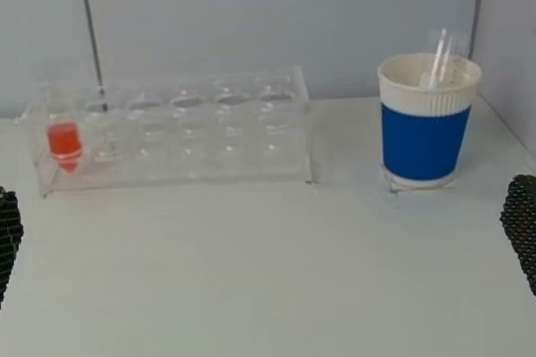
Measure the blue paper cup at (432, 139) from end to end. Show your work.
True size ≈ 10.8 cm
Edge pixels: (428, 54), (435, 186)
Size in pixels = √((435 - 428)² + (186 - 54)²) = 132 px
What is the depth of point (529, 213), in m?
0.117
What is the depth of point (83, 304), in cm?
44.0
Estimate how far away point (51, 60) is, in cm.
68.9
